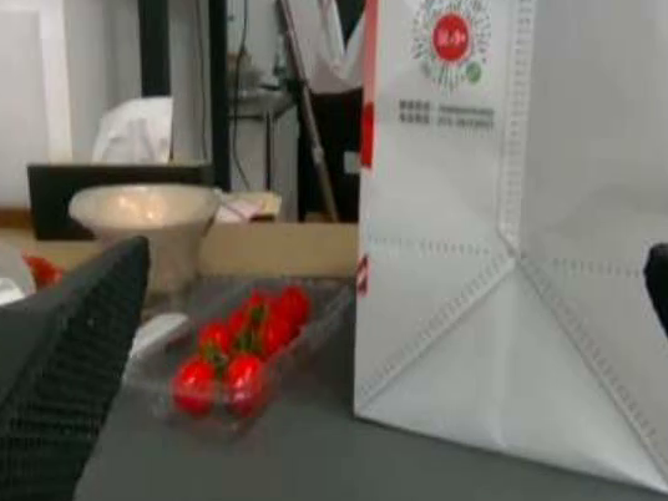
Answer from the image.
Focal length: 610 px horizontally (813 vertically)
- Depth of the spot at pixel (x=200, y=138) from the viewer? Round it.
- Maybe 53 inches.
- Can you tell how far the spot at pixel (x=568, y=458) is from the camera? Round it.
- It's about 13 inches away.
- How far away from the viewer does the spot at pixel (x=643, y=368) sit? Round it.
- About 13 inches from the camera.
